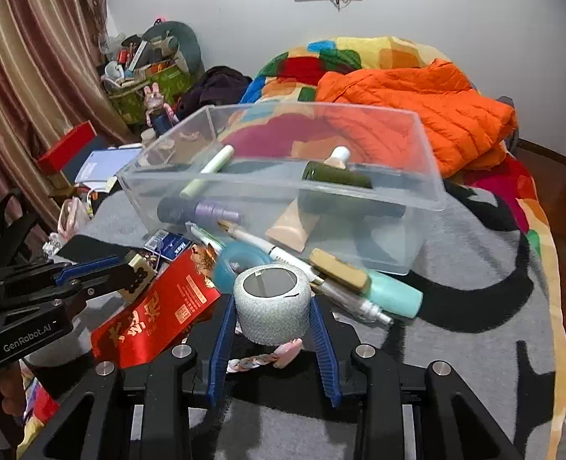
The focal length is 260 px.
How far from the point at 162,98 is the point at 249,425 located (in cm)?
130.9

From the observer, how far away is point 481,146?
36.0 cm

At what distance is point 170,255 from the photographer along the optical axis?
0.698ft

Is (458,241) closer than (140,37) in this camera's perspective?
Yes

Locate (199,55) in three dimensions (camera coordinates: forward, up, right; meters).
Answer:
(1.476, 1.257, -0.575)

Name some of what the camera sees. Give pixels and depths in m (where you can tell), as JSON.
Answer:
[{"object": "teal tube", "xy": [391, 291], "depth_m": 0.157}, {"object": "blue tape roll", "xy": [240, 262]}, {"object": "white tape roll", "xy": [272, 303], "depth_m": 0.109}, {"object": "dark green bottle", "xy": [336, 174], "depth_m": 0.198}]

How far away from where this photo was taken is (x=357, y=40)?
2.277 ft

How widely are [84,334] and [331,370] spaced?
0.699ft

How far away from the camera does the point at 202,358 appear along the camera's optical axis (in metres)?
0.072

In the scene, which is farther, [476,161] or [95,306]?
[476,161]

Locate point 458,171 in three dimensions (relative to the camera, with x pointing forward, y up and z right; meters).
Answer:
(0.425, 0.121, 0.354)

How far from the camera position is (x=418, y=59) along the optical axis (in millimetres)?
627

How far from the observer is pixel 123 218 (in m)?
0.267

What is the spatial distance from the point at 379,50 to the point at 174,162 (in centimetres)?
78.8

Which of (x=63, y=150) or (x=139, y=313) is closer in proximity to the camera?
(x=139, y=313)

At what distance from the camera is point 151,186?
0.640ft

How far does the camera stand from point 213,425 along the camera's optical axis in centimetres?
11.6

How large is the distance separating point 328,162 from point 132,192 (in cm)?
20.1
